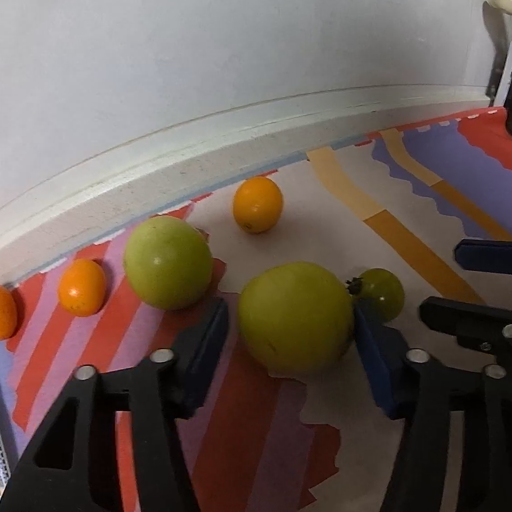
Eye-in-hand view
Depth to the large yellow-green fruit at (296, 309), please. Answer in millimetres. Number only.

97

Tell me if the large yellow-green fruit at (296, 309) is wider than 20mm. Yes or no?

Yes.

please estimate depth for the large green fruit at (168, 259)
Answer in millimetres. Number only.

122

